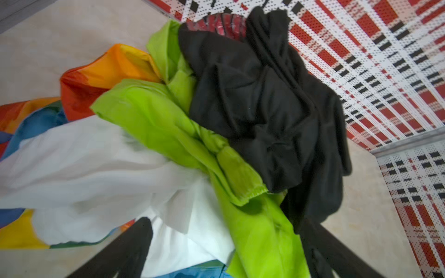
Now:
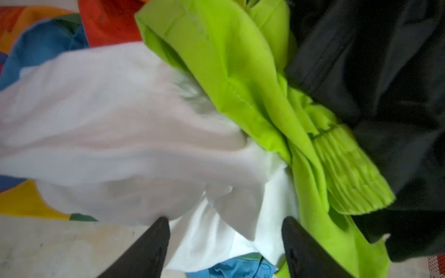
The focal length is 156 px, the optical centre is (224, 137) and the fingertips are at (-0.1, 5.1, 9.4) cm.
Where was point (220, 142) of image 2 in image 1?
[148, 166]
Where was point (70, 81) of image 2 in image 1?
[54, 144]
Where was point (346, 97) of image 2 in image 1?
[225, 127]
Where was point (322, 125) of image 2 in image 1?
[219, 145]
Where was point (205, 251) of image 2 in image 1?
[161, 257]
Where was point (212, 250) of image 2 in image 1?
[167, 255]
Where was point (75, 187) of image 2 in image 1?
[56, 211]
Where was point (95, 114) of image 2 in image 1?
[70, 161]
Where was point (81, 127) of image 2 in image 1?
[60, 170]
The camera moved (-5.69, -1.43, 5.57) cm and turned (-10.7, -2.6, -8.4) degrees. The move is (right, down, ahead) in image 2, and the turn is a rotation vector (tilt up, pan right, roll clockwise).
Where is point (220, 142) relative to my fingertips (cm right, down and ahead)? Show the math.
Match in image 1: (148, 166)
Lens distortion: small
Corrected for the turn = (148, 166) rotated by (10.7, 2.6, 8.4) degrees = (156, 126)
Parallax in x = 156 − 220 = -64 px
Pixels from centre = 156 − 224 = -68 px
Depth = (focal length × move right − pixels from centre × move ahead) / parallax = (156 × (-5.69) − (-68) × 5.57) / (-64) = (-887.64 − (-378.76)) / (-64) = -508.88 / (-64) = 8.0 cm
Right of the camera = (x − centre x) × depth / focal length = (220 − 224) × 8.0 / 156 = -0.2 cm
Down from the camera = (y − centre y) × depth / focal length = (142 − 137) × 8.0 / 156 = 0.3 cm
From the fingertips = (right, down, depth) − fingertips = (-0.2, 0.3, 8.0) − (-0.1, 5.1, 9.4) = (-0.1, -4.8, -1.4) cm
Between the fingers? no
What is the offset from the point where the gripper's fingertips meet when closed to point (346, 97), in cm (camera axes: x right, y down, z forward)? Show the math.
Match in image 1: (225, 127)
Lens distortion: small
Corrected for the turn = (225, 127) rotated by (10.7, 2.6, 8.4) degrees = (236, 98)
Parallax in x = 236 − 346 = -110 px
Pixels from centre = 236 − 224 = 12 px
Depth = (focal length × move right − pixels from centre × move ahead) / parallax = (156 × (-5.69) − 12 × 5.57) / (-110) = (-887.64 − 66.84) / (-110) = -954.48 / (-110) = 8.7 cm
Right of the camera = (x − centre x) × depth / focal length = (346 − 224) × 8.7 / 156 = 6.8 cm
Down from the camera = (y − centre y) × depth / focal length = (97 − 137) × 8.7 / 156 = -2.2 cm
From the fingertips = (right, down, depth) − fingertips = (6.8, -2.2, 8.7) − (-0.1, 5.1, 9.4) = (6.9, -7.3, -0.7) cm
Between the fingers? no
